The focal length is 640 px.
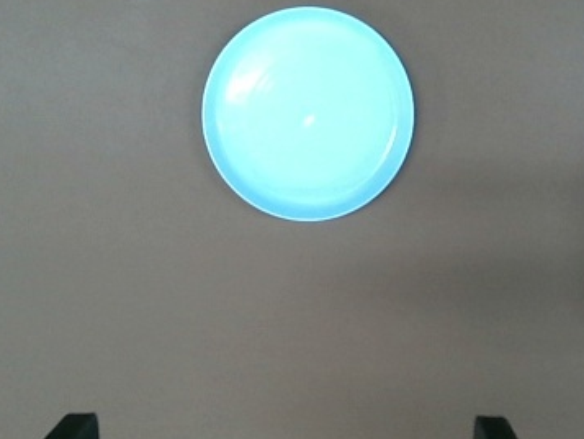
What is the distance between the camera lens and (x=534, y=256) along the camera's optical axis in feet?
1.918

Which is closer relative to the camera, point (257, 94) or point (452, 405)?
point (257, 94)

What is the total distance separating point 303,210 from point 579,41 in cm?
29.1

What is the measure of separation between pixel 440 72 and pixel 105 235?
0.342 m

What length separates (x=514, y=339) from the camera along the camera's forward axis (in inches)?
23.57

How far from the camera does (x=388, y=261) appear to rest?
0.592 m

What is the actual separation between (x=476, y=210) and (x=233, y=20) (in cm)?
28.0

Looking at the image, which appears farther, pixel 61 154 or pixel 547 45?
pixel 61 154

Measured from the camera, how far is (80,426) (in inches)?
5.73

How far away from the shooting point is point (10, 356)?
626 mm

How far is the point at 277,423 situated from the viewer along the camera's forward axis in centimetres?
62.4

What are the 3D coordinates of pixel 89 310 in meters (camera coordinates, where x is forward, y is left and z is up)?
(0.614, 0.192, -0.086)

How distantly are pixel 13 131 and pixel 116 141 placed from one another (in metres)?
0.095

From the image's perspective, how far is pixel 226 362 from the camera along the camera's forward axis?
2.021ft

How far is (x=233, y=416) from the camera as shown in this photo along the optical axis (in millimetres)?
625

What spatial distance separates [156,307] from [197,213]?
0.099m

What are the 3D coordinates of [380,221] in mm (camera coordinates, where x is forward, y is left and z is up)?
(586, -83, -2)

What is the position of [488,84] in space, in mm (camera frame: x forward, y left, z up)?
(561, -177, 122)

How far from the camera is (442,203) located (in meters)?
0.581

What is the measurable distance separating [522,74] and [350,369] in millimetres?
318

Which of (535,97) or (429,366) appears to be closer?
(535,97)
